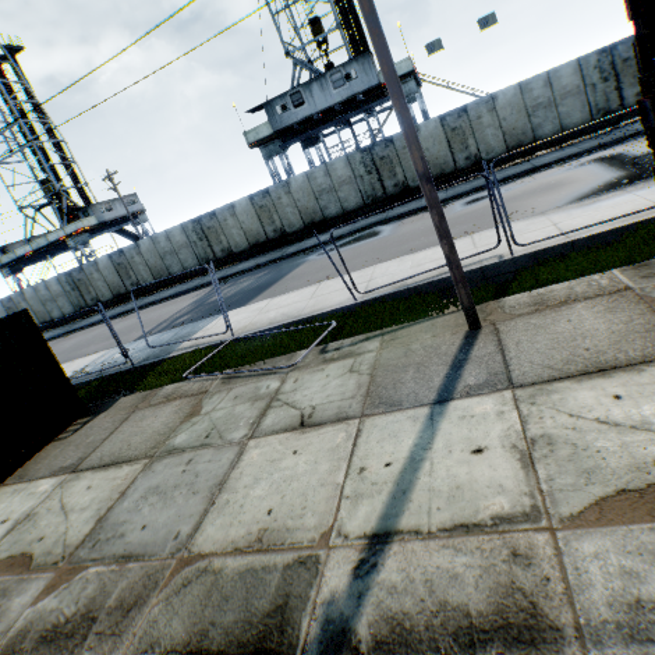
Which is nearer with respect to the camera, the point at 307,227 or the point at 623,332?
the point at 623,332

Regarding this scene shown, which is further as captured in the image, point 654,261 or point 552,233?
point 552,233

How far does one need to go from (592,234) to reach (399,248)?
679 cm

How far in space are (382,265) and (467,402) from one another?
8029 millimetres

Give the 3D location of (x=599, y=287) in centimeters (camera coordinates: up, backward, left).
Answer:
(67, -722, -434)

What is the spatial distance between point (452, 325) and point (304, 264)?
12.1m

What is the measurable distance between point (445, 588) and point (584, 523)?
1.26 m

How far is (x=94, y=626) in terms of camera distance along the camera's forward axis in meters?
4.97

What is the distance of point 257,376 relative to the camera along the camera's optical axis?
9347 mm

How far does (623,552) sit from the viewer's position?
3589 millimetres

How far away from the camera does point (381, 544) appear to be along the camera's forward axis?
4491 mm

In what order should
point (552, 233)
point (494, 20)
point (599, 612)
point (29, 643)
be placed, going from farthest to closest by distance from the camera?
point (494, 20) → point (552, 233) → point (29, 643) → point (599, 612)

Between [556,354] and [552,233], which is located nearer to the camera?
[556,354]

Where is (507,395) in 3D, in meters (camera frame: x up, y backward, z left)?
(-0.81, -5.73, -2.23)

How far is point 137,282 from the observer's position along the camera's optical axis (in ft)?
95.0

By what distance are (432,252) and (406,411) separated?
7.38m

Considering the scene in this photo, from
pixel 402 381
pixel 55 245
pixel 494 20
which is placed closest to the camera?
pixel 402 381

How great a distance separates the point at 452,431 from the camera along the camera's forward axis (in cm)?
553

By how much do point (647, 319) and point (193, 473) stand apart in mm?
6705

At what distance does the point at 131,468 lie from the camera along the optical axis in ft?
25.7

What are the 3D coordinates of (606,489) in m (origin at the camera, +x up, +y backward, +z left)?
(-1.37, -4.09, -2.40)

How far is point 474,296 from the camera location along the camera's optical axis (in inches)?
361

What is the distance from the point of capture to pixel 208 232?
2621 cm
